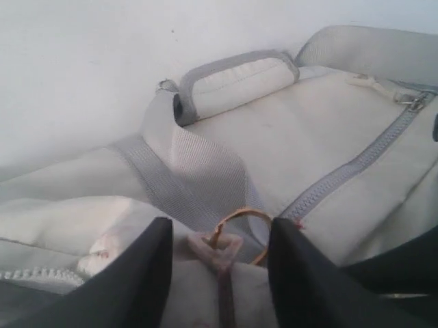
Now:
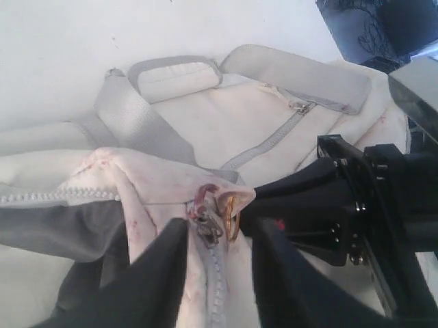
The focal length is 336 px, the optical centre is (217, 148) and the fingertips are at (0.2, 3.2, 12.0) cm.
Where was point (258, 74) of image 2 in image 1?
[347, 63]
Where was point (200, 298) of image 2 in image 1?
out of view
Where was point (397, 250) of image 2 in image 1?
out of view
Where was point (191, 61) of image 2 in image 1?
[257, 59]
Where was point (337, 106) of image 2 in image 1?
out of view
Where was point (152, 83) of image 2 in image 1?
[210, 92]
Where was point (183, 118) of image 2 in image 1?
[249, 130]
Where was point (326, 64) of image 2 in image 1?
out of view
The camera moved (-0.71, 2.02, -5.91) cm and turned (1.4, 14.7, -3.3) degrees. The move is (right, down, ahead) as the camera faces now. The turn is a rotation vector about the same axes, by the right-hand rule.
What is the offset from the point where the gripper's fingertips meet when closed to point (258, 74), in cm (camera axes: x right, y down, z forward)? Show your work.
Match in image 1: (347, 63)
Lens distortion: small
Without the rotation = (347, 63) rotated by (-1.4, -14.7, 3.3) degrees = (259, 81)
Parallax in y = 81 - 74 = 7 px, too small to triangulate
Estimated depth ≈ 35.8 cm
Right of the camera = (x - centre x) × depth / focal length = (258 - 217) × 35.8 / 336 = 4.4 cm
Down from the camera = (y - centre y) × depth / focal length = (74 - 148) × 35.8 / 336 = -7.9 cm
From the fingertips = (right, down, depth) - fingertips = (4.4, -7.9, 35.8) - (0.2, 3.2, 12.0) = (4.2, -11.1, 23.8) cm
Would closing now pinch that exact spot? no
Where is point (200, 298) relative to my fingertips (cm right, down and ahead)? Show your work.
Match in image 1: out of view, so can't triangulate
Estimated depth ≈ 14.3 cm
Right of the camera = (x - centre x) × depth / focal length = (200 - 217) × 14.3 / 336 = -0.7 cm
Down from the camera = (y - centre y) × depth / focal length = (298 - 148) × 14.3 / 336 = 6.4 cm
From the fingertips = (right, down, depth) - fingertips = (-0.7, 6.4, 14.3) - (0.2, 3.2, 12.0) = (-0.9, 3.2, 2.3) cm
Would closing now pinch that exact spot? no
